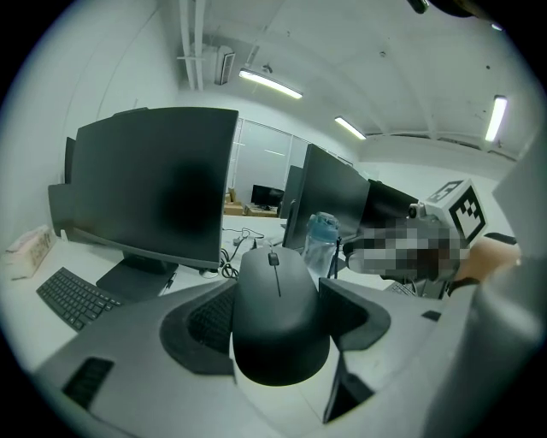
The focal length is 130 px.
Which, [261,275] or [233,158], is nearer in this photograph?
[261,275]

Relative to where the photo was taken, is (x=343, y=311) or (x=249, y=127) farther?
(x=249, y=127)

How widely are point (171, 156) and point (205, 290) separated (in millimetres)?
256

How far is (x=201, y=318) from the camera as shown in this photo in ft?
0.156

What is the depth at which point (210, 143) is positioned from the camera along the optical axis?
202 millimetres

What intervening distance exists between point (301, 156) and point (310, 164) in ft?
10.087

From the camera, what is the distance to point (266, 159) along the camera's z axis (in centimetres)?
269.1

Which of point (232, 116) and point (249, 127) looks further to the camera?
point (249, 127)

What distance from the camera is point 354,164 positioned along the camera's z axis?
383.9cm

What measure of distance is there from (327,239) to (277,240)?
47.0 centimetres

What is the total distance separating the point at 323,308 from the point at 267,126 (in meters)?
3.160

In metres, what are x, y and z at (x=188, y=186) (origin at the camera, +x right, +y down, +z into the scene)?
(-0.164, -0.059, 0.209)

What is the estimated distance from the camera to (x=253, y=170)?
265.1cm

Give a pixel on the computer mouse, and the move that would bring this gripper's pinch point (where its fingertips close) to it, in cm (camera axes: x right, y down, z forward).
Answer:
[279, 308], offset (-0.6, 0.0, -4.3)

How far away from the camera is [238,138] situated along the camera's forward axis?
7.620ft

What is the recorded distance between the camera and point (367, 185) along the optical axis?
1.921ft

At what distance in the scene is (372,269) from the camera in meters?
0.119

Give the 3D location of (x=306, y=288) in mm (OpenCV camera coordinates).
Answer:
(21, 50, 83)
